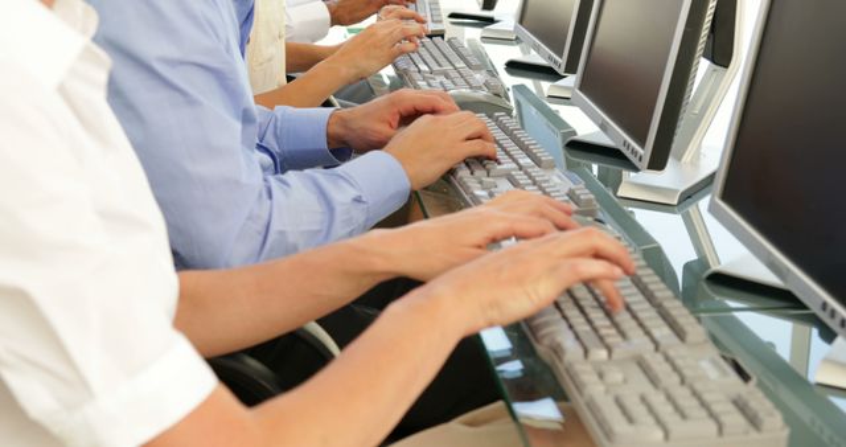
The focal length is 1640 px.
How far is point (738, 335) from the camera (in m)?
1.758
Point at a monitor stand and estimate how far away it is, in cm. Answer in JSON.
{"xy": [686, 147], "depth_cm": 218.4}
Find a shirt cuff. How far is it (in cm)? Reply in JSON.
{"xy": [307, 139], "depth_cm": 238.2}
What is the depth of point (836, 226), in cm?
170.0
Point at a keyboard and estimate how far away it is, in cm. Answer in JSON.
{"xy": [518, 171], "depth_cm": 202.6}
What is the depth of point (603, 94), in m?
2.248
